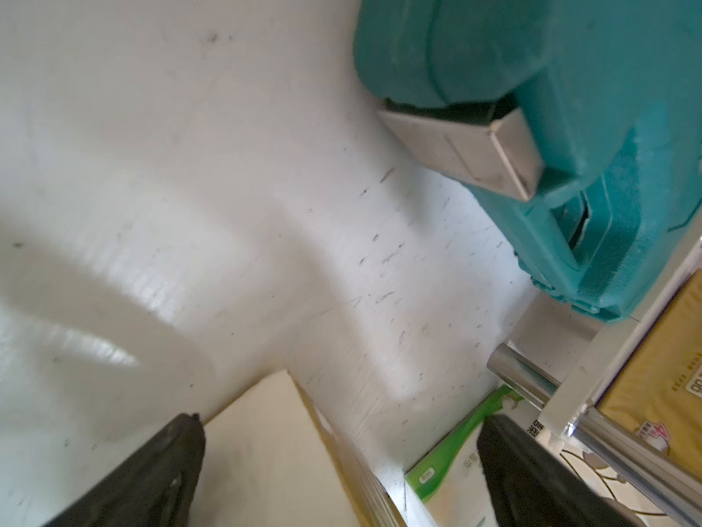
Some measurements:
- Can you estimate how far the spot at pixel (419, 118) is from the spot at pixel (4, 409) (centimetres)?
- The spot at pixel (4, 409) and the spot at pixel (419, 118) sit about 12.9 centimetres from each other.
- I'd like to know which is nearer the camera: the spot at pixel (672, 145) or the spot at pixel (451, 373).
- Out of the spot at pixel (672, 145) and the spot at pixel (451, 373), closest to the camera is the spot at pixel (672, 145).
- Please verify whether the lens is less than 4.3 centimetres from the spot at pixel (262, 198). Answer yes or no.
- No.
- Tell me which of the spot at pixel (4, 409) and the spot at pixel (258, 367) is more distant from the lens.
- Seen from the camera, of the spot at pixel (4, 409) and the spot at pixel (258, 367) the further one is the spot at pixel (258, 367).
- What's the depth of the spot at pixel (309, 230) in this frame (centimetres)?
- The spot at pixel (309, 230) lies at roughly 10.3 centimetres from the camera.
- Now find how far the spot at pixel (262, 198) is from the spot at pixel (672, 145). (Unit: centimetres)
- distance from the spot at pixel (672, 145) to the spot at pixel (262, 198) is roughly 15.0 centimetres
